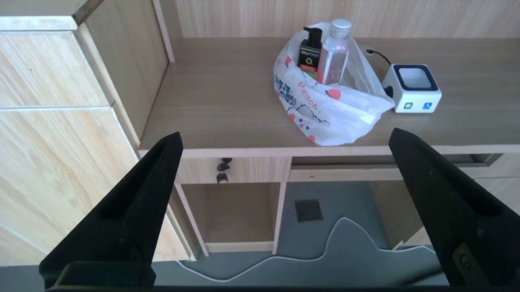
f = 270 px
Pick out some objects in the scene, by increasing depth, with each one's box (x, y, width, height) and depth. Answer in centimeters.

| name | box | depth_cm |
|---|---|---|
| wooden cabinet | [0, 0, 196, 265] | 39.4 |
| clear plastic bottle | [318, 19, 34, 66] | 49.4 |
| white plastic bag | [274, 30, 121, 116] | 49.7 |
| wooden cabinet | [176, 157, 115, 27] | 58.5 |
| wooden cabinet | [176, 183, 109, 73] | 100.0 |

